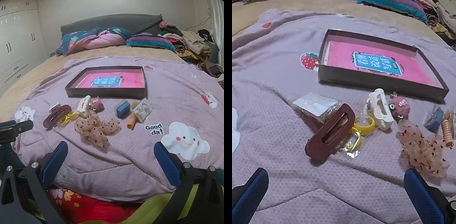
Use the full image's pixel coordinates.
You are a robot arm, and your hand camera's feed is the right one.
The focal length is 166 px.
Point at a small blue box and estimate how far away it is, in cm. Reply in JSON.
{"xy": [435, 120], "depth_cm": 26.6}
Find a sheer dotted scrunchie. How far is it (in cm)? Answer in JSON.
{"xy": [424, 152], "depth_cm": 22.1}
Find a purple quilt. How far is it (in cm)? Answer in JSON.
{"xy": [271, 82], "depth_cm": 29.8}
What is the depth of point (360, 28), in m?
0.557
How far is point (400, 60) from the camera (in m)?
0.442
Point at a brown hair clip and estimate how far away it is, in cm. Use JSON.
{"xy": [331, 132], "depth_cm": 22.6}
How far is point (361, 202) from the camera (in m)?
0.191
